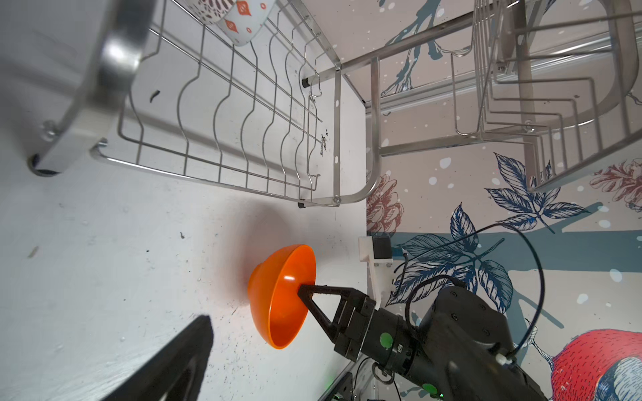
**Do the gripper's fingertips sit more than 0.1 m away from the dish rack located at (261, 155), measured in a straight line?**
yep

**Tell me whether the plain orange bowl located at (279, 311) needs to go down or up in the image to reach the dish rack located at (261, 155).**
up

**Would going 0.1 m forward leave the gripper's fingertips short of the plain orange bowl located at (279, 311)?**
yep

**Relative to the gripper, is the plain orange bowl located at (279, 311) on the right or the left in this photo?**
left

